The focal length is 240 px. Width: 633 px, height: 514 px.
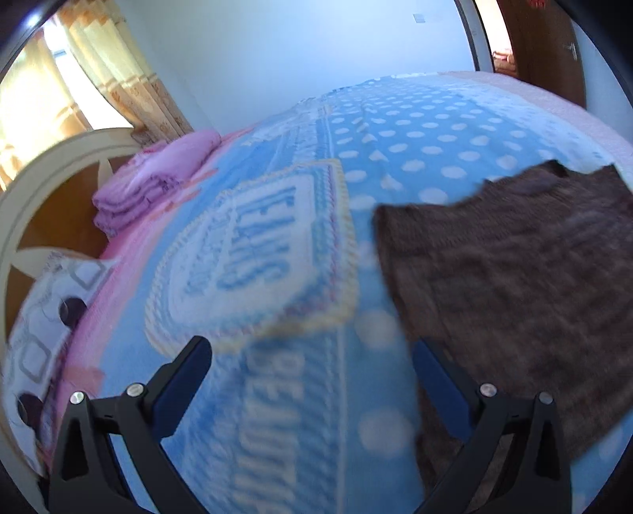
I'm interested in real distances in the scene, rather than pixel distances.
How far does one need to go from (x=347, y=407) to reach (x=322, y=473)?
47 millimetres

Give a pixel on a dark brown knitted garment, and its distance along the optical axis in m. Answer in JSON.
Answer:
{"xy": [510, 277], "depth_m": 0.132}

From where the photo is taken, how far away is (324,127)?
19.72 inches

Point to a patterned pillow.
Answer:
(44,328)

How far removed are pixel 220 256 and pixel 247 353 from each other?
16.0 centimetres

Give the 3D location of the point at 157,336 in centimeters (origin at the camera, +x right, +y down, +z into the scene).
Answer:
(-18.1, 8.0, 23.9)

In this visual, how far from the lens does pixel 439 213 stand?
0.652ft

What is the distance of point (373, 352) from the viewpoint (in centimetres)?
14.8

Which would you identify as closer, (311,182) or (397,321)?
(397,321)

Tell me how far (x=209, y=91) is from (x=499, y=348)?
2345 mm

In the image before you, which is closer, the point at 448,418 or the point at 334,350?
the point at 448,418

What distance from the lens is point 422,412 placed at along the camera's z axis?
10.9 cm

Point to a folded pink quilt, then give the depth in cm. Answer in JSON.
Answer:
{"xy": [158, 178], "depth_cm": 63.8}

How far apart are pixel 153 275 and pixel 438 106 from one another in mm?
665

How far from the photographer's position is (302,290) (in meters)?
0.21

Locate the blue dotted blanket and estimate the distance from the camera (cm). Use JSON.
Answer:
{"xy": [415, 131], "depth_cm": 34.7}

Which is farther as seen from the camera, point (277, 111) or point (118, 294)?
point (277, 111)

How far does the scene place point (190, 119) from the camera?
1424 millimetres

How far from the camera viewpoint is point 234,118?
68.51 inches

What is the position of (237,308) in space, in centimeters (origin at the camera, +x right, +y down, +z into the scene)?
(-6.9, 3.7, 22.5)

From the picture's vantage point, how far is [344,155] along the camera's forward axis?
0.35m
